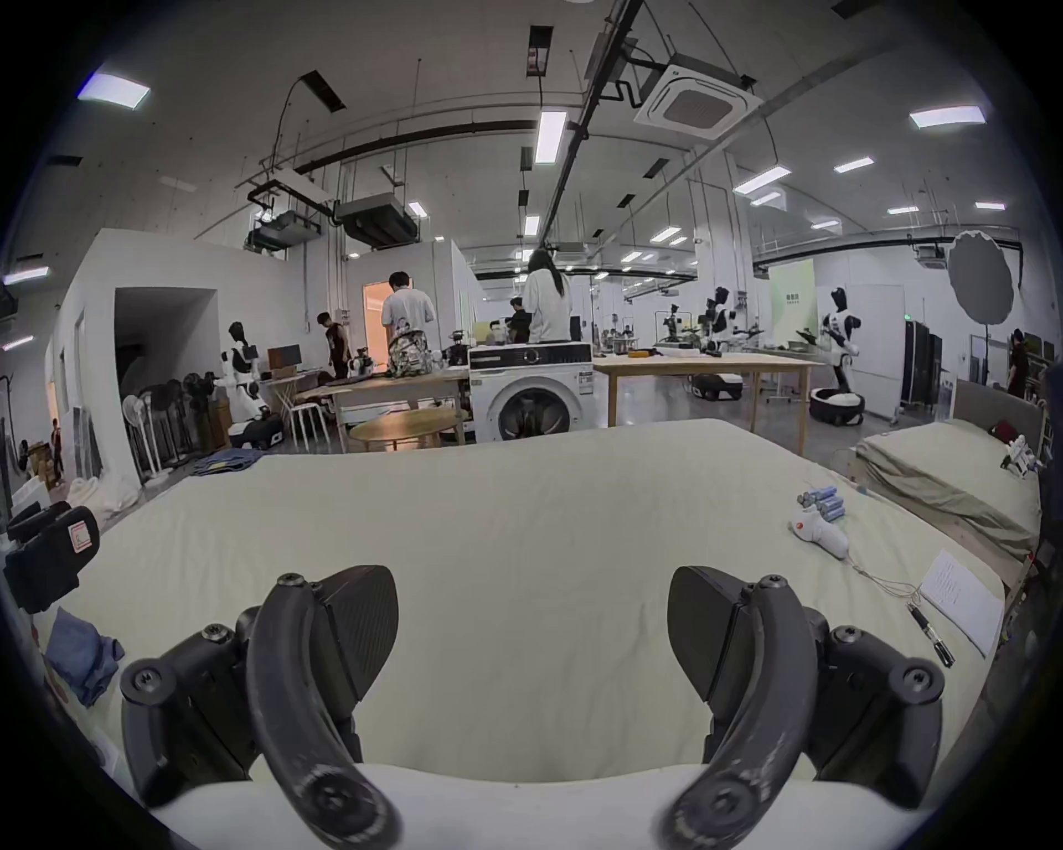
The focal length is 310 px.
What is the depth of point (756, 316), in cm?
516.9
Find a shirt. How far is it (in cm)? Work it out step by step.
Location: (548, 308)
Opposite edges: (524, 306), (570, 306)
Size in the image = 570 - 524 = 46 px
Actual size ~ 37.2 cm
Distance from the camera = focal length * actual size / size in the image = 310 * 37.2 / 46 = 250.7 cm
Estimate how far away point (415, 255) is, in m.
5.555
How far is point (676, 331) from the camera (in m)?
6.068
